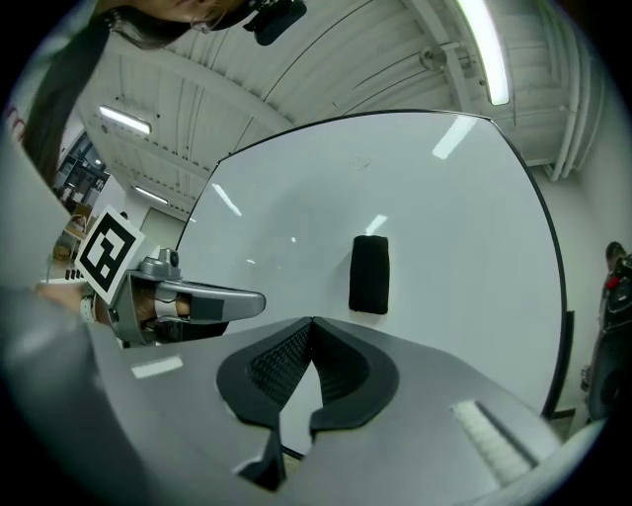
**From this photo, how wide is the eraser?**
I'd put it at 0.057 m.

**Please estimate the real-world length of the eraser, taking its longest visible dimension.**
around 0.113 m

**distance camera the eraser**
That's 0.205 m.

